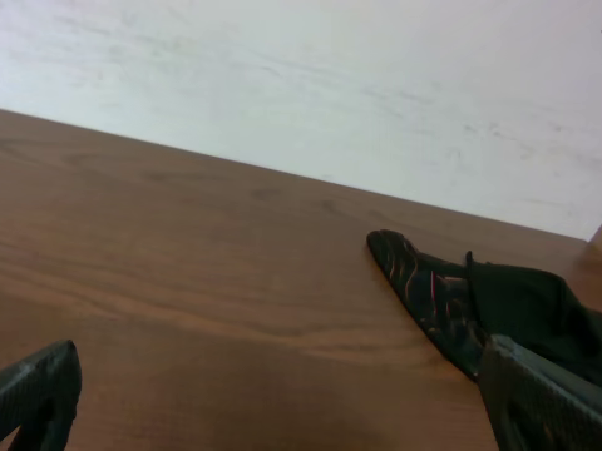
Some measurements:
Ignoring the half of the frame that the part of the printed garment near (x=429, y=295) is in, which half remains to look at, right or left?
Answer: Left
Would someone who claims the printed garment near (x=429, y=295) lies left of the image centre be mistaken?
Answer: Yes
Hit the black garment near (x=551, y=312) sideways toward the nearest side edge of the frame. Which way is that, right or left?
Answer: Right
